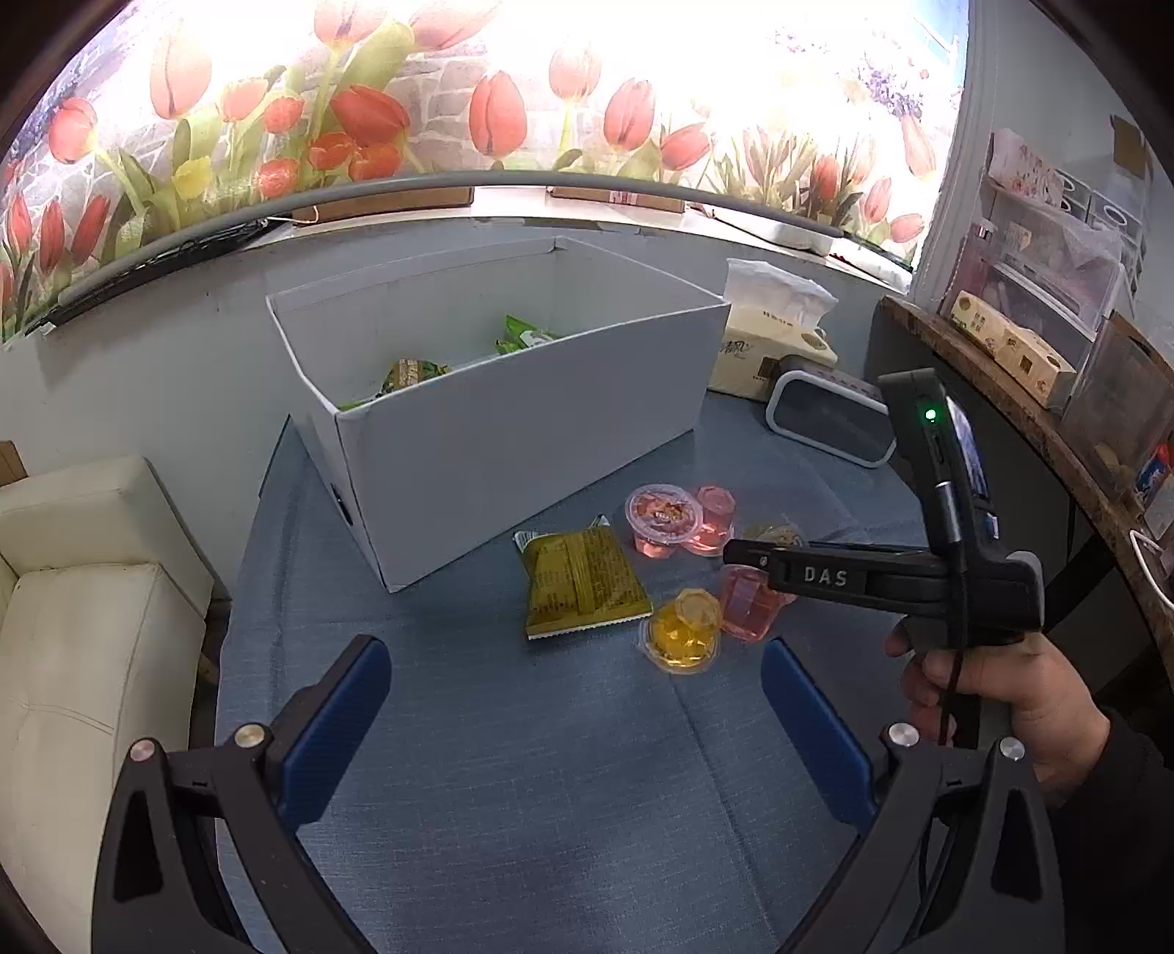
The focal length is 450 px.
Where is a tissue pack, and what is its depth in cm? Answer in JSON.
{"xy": [770, 330], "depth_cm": 39.5}
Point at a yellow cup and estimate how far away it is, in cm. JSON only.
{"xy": [686, 627], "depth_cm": 22.3}
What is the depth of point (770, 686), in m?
0.101
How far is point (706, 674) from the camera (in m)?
0.227
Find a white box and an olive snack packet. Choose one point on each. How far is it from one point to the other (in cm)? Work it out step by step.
White box: at (513, 440), depth ≈ 23.3 cm
Olive snack packet: at (583, 580), depth ≈ 23.8 cm
Offset in the image plane ≈ 8.2 cm
Depth offset = 23.8 - 23.3 = 0.5 cm
Straight-line distance = √(offset in the image plane² + depth offset²) = √(8.2² + 0.5²) = 8.2 cm
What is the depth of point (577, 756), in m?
0.190
